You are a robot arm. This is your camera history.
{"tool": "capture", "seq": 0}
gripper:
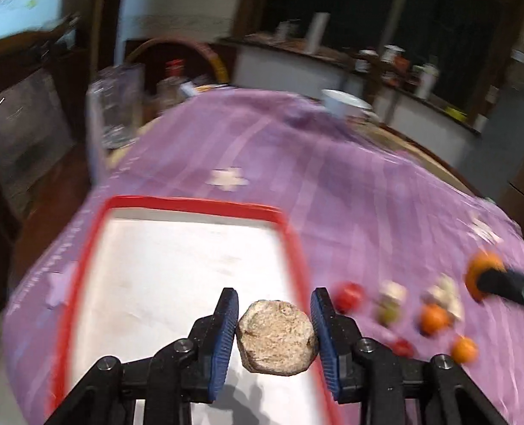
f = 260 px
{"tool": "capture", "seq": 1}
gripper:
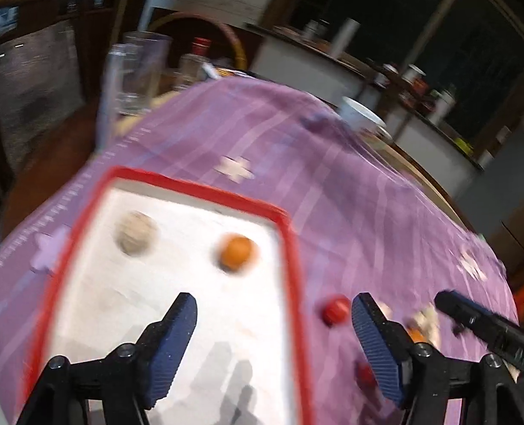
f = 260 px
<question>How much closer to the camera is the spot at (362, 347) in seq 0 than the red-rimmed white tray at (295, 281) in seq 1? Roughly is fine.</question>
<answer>16 cm</answer>
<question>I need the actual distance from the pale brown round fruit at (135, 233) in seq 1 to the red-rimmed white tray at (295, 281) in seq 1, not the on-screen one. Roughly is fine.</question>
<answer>15 cm</answer>
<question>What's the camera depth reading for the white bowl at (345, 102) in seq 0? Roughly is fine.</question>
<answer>51 cm</answer>
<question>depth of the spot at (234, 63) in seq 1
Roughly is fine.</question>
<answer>142 cm</answer>
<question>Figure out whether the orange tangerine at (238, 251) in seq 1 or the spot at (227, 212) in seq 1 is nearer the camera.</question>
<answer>the orange tangerine at (238, 251) in seq 1</answer>
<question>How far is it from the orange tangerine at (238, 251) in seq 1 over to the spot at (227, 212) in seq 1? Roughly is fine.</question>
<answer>7 cm</answer>
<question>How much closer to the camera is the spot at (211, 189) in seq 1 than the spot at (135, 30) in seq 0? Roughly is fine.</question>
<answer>101 cm</answer>
